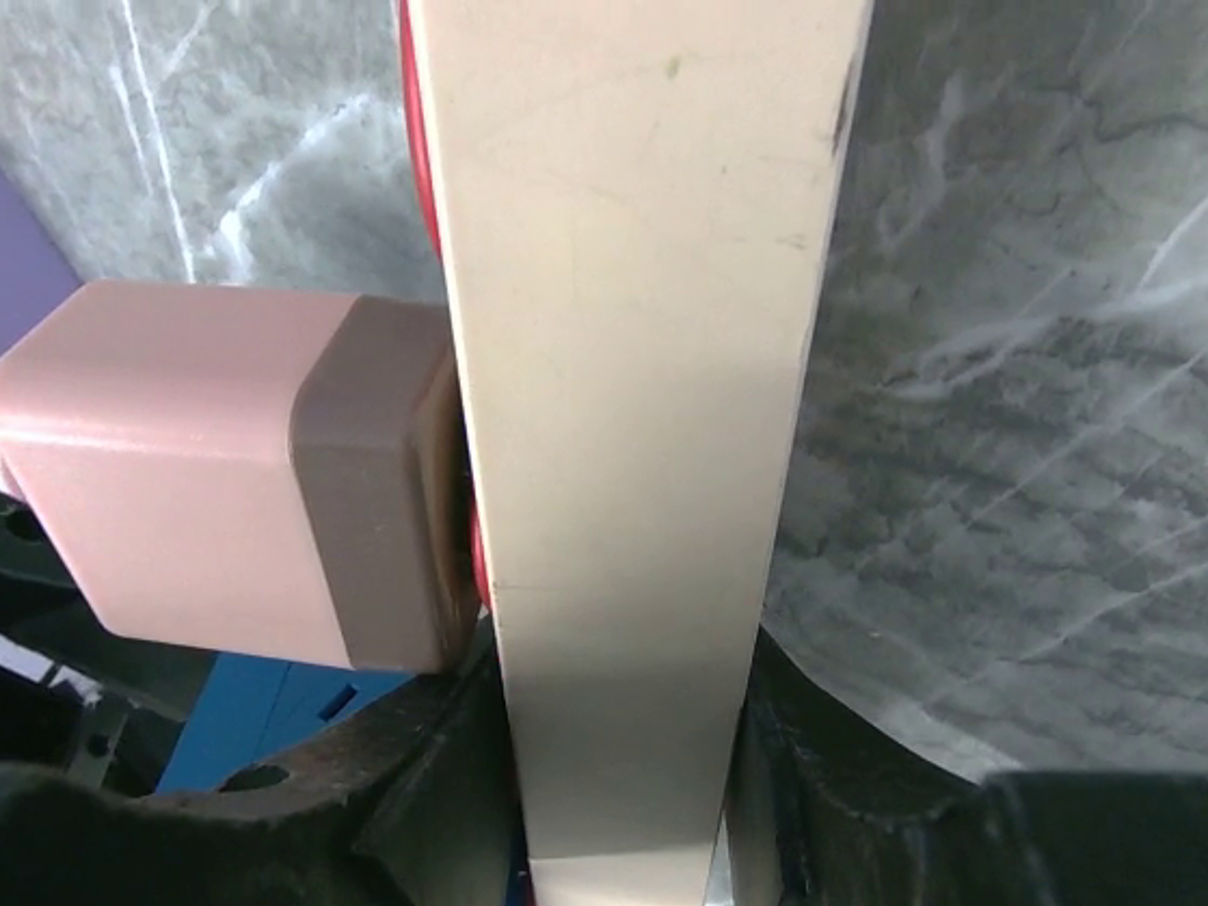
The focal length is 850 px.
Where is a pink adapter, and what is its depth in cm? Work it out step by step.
Position in the image: (230, 478)
Endpoints: (3, 461), (454, 487)
Apparent span = √((454 - 3)² + (487 - 461)²) = 452 px
Actual span ≈ 4.4 cm
Distance from the camera = focal length · actual span / apparent span = 850 · 4.4 / 452 = 8.3 cm
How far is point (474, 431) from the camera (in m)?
0.079
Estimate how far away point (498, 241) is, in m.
0.068
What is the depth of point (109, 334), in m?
0.088
